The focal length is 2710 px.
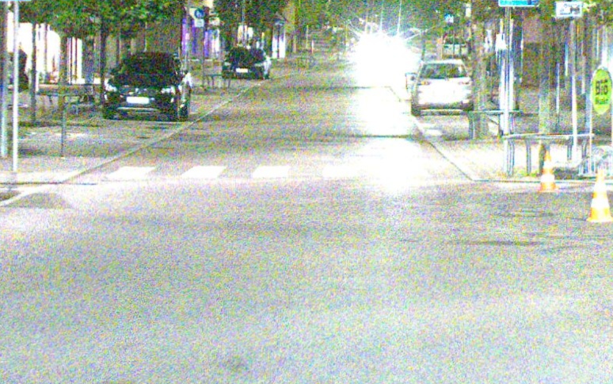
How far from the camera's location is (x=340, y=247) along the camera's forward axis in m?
23.5

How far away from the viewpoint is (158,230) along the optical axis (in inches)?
1016

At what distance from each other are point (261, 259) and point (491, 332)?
627cm

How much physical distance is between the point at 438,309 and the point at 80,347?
310cm

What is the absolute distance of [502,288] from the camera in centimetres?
1938

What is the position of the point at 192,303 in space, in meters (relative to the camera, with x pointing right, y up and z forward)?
(-0.76, -0.73, 18.14)

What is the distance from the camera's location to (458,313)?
1728 centimetres

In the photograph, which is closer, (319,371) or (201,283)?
(319,371)

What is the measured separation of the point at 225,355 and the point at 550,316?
9.39 feet

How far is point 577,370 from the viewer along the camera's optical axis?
46.1ft

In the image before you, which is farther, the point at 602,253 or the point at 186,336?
the point at 602,253

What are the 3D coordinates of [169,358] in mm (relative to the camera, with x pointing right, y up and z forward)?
(-744, -889, 14750)

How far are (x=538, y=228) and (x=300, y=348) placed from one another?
1115 centimetres

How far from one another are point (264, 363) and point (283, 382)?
0.80m

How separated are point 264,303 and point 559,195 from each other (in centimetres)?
1394

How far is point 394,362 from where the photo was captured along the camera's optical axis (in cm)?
1440

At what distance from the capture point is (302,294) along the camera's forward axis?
18.8 metres

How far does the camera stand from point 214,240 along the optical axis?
973 inches

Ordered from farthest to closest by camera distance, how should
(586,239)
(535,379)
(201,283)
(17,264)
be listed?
1. (586,239)
2. (17,264)
3. (201,283)
4. (535,379)

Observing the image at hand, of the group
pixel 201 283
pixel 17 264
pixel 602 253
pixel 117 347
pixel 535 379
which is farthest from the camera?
pixel 602 253

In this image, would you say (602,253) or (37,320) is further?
(602,253)

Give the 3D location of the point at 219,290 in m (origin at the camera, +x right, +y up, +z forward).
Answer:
(-0.61, -0.68, 19.01)

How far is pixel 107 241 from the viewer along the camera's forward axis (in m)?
24.5
